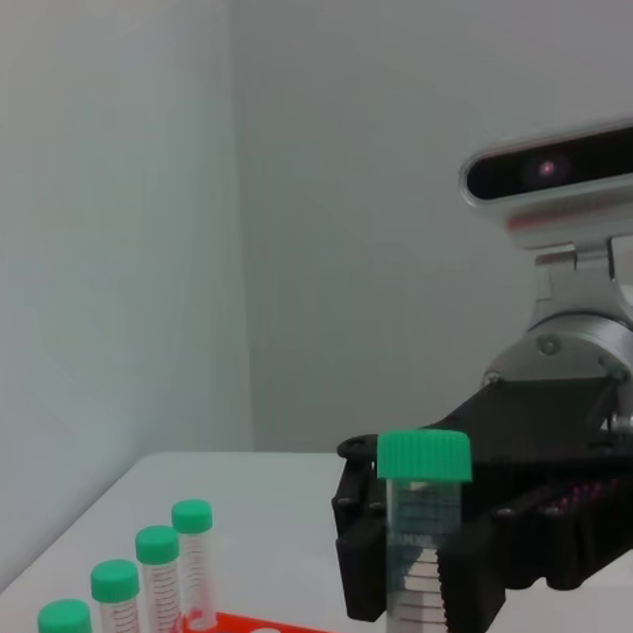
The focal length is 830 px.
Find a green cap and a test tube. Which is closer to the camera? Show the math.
Green cap: pixel (192, 513), depth ≈ 39.1 cm
Test tube: pixel (113, 579), depth ≈ 33.7 cm
Comparison: 33.7 < 39.1
Closer: test tube
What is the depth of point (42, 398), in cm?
62.3
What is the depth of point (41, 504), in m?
0.617
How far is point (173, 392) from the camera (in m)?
0.849
